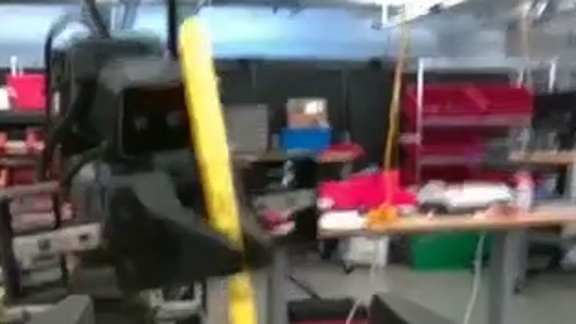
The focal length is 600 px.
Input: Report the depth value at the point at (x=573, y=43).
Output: About 6.1 metres.
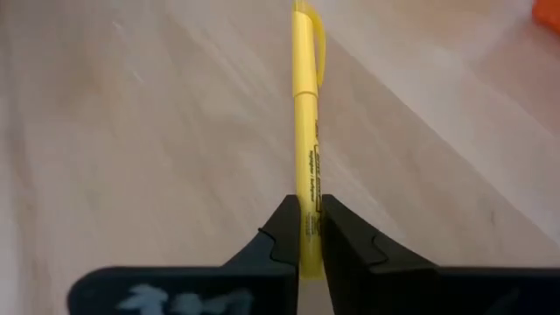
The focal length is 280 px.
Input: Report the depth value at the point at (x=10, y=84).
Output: About 0.2 metres.
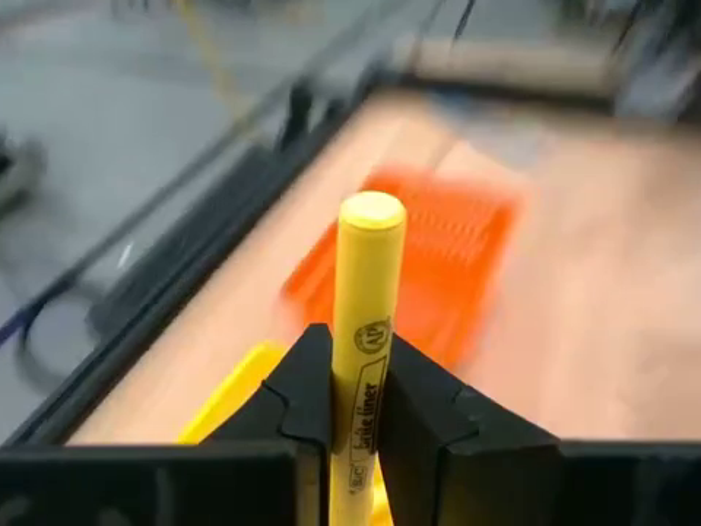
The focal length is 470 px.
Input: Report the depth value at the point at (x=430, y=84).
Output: About 0.6 metres.
